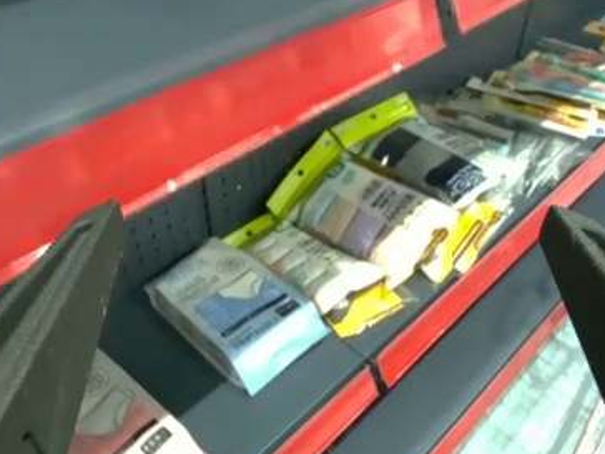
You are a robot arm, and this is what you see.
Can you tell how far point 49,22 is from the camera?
11.8 inches
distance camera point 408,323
26.7 inches
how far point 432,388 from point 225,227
20.4 inches
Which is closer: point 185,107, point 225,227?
point 185,107
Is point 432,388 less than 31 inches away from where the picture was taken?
no
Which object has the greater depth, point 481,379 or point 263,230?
point 481,379
